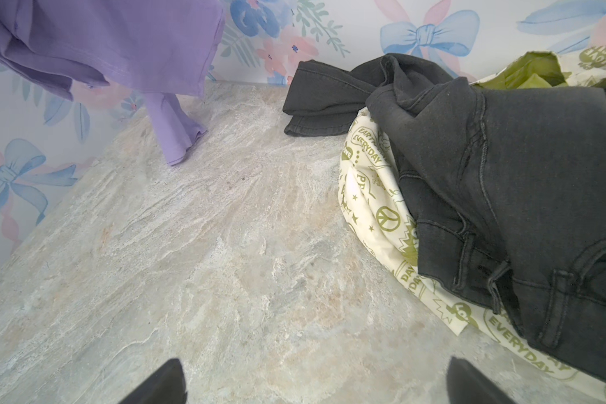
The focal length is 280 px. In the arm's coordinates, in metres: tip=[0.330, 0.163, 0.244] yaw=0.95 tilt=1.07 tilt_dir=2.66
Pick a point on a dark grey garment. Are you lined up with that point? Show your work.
Dark grey garment: pixel (569, 184)
Going straight down, the gripper lands at: (368, 399)
Gap right in the image ≈ 0.183 m
Gap up in the image ≈ 0.129 m
Image right, in the arm's axes = (cos(yaw), sin(yaw)) = (cos(0.95), sin(0.95)) = (0.582, 0.813)
Image up, in the arm's axes = (-sin(yaw), cos(yaw)) = (-0.813, 0.582)
Move = gap right · image right + gap up · image up = 0.183 · (0.582, 0.813) + 0.129 · (-0.813, 0.582) = (0.002, 0.224) m
Goal = tip + move = (0.330, 0.163) + (0.002, 0.224) = (0.332, 0.387) m
Distance to move = √(0.002² + 0.224²) = 0.224 m
Lined up (within 0.02 m)? 0.224 ≥ 0.02, so no
